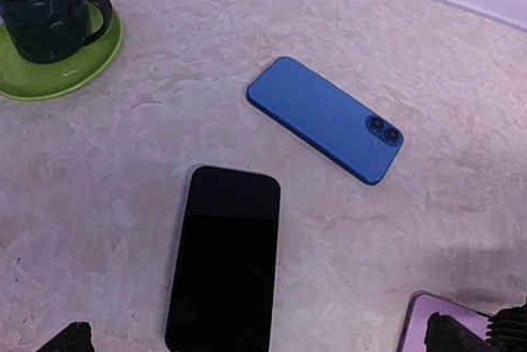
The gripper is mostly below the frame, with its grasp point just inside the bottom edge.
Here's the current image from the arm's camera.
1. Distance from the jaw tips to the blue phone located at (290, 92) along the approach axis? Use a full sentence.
The along-axis distance from the fingertips to the blue phone works out to 28.7 centimeters.
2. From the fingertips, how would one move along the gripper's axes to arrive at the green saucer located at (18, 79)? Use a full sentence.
My fingers reach the green saucer once I move 23.0 centimeters left, 0.6 centimeters up and 26.5 centimeters forward.
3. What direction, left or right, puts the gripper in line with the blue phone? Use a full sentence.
From the hand's current position, the blue phone is to the right.
